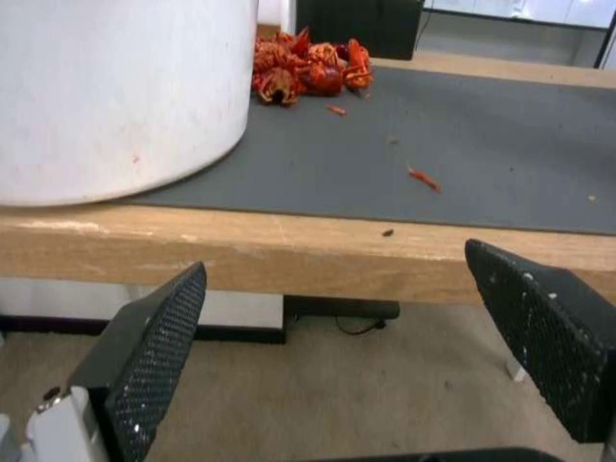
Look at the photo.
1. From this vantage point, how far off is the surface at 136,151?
I'd say 14.4 cm.
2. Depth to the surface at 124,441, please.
That's 6.8 cm.
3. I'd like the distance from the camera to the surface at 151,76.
Somewhere near 13.3 cm.
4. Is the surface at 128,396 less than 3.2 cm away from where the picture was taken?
No
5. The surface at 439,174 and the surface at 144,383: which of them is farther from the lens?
The surface at 439,174 is further away.
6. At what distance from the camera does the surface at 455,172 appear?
Maybe 21.2 cm.
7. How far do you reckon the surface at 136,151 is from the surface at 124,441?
It's about 10.7 cm.
